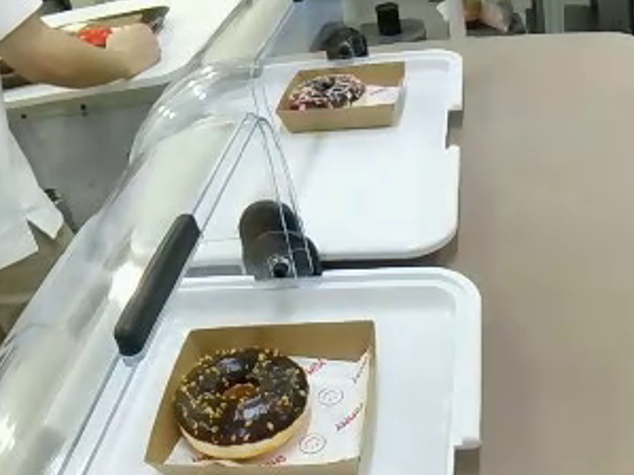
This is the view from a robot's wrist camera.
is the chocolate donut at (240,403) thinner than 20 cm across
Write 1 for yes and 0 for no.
1

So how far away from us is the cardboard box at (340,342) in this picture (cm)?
56.3 cm

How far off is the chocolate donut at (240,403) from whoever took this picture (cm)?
50.6 cm

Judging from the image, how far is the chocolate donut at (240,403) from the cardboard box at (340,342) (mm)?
97 mm

